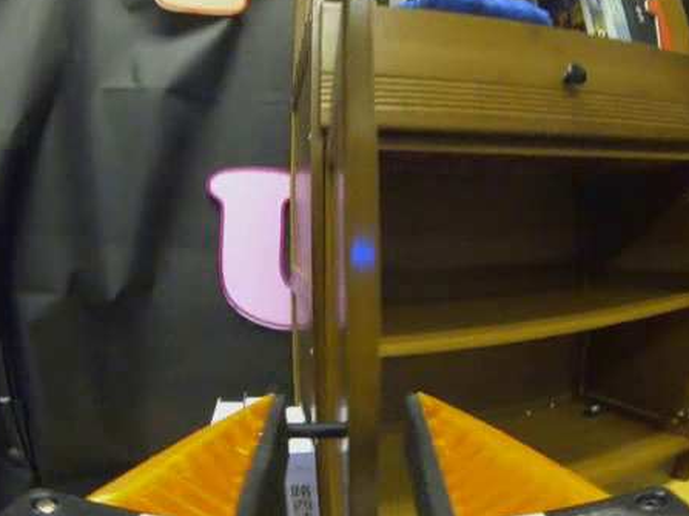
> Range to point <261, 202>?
Somewhere near 77.6 centimeters.
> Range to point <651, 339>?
Somewhere near 67.7 centimeters.
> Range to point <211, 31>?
Somewhere near 71.5 centimeters.
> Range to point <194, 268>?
Somewhere near 75.1 centimeters.
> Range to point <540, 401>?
Somewhere near 86.3 centimeters.
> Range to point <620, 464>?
Somewhere near 56.6 centimeters.
